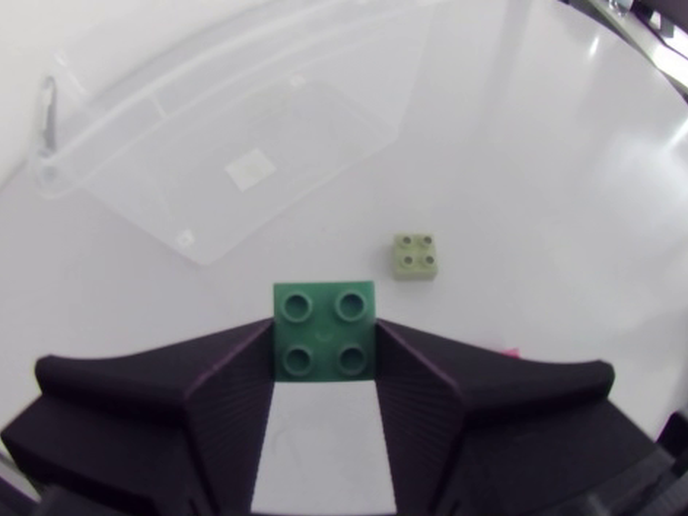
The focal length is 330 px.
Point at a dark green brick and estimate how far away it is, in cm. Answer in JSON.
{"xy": [327, 315], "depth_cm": 9.4}
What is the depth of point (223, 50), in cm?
11.9
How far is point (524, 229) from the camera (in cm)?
25.9
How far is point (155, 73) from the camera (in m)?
0.423
